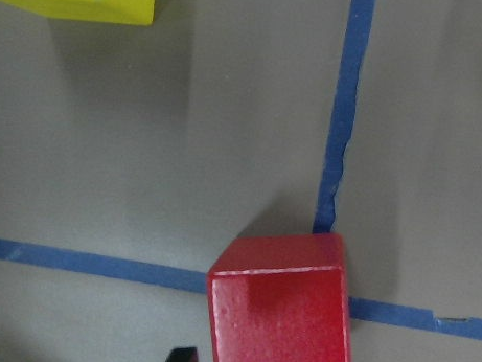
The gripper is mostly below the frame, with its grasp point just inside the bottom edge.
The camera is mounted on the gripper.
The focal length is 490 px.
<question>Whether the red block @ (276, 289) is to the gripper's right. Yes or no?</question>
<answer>no</answer>
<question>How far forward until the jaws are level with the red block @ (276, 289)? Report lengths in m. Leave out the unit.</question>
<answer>0.012</answer>
